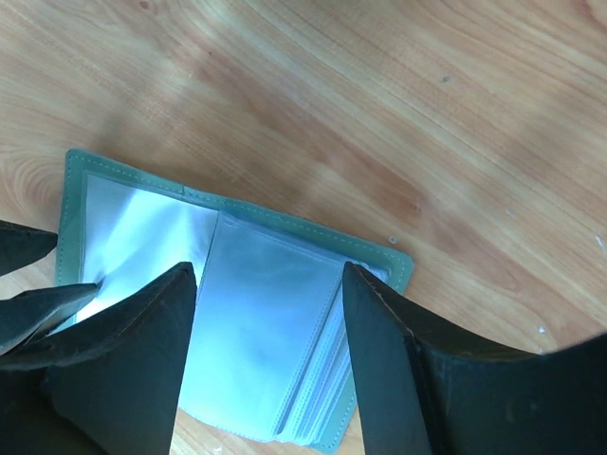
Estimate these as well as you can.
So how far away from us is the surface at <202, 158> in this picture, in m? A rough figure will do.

0.18 m.

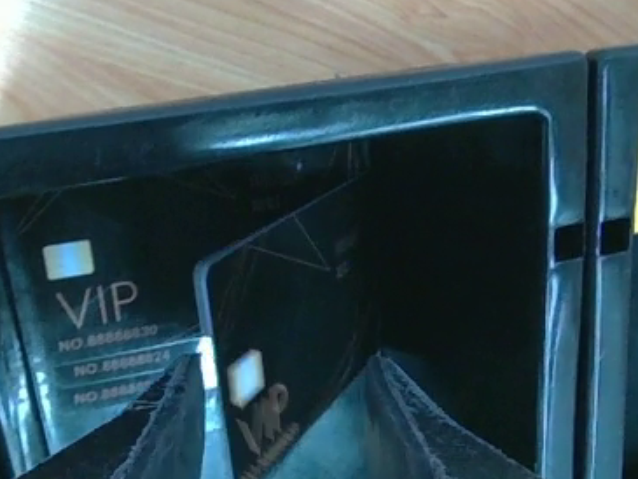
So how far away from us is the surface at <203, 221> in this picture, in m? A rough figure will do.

0.19 m.

